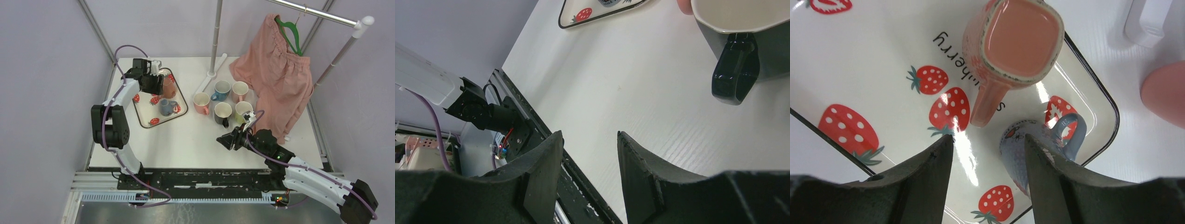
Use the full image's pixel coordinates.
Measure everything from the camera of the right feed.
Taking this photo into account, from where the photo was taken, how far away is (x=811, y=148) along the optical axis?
0.745 ft

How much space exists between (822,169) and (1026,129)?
9.52 inches

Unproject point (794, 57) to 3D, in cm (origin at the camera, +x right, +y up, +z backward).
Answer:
(-19.6, 5.5, -20.0)

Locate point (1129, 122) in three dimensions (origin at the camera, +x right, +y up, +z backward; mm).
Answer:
(180, -12, -259)

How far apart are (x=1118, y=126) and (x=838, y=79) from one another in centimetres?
31.9

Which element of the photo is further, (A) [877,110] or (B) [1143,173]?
(B) [1143,173]

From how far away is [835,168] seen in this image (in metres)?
0.236

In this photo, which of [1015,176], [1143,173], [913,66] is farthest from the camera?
[1143,173]

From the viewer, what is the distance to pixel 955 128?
0.237m

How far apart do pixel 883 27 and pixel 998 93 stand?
0.494ft

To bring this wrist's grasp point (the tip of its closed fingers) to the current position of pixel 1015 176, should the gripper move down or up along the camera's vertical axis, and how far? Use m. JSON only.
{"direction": "down", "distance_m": 0.042}

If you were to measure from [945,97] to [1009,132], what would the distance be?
0.081 meters

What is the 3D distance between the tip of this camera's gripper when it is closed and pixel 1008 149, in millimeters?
69

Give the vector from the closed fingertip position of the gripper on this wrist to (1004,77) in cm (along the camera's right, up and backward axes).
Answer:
(1.0, 4.0, 2.5)

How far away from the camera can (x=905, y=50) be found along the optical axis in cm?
21.0

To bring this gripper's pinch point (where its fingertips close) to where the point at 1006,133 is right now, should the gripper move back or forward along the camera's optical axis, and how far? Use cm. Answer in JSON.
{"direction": "forward", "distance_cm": 8.5}

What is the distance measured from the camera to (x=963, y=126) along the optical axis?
0.237m

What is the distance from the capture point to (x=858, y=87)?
0.703ft

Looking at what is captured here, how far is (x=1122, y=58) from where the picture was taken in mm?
237

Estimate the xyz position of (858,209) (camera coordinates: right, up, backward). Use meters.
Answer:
(-0.031, -0.023, -0.047)

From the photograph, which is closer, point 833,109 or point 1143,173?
point 833,109

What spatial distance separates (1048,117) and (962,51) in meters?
0.127

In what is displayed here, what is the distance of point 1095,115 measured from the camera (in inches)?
9.73

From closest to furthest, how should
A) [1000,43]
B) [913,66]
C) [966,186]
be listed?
[1000,43], [913,66], [966,186]

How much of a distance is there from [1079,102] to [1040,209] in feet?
0.573

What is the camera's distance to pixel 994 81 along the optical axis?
0.426 ft

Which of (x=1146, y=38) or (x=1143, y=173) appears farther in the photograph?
(x=1143, y=173)
